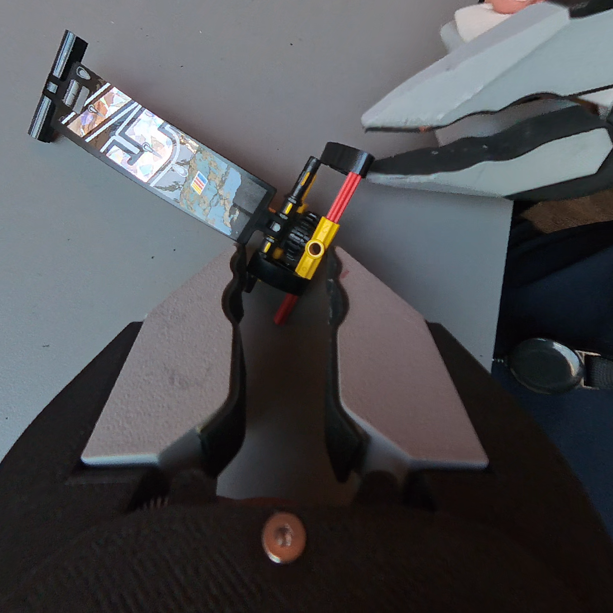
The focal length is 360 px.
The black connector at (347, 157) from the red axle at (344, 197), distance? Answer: 1.4 centimetres
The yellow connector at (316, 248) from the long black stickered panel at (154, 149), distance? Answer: 6.8 centimetres
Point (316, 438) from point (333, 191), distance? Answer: 11.3 centimetres
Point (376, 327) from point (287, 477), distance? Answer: 8.2 centimetres
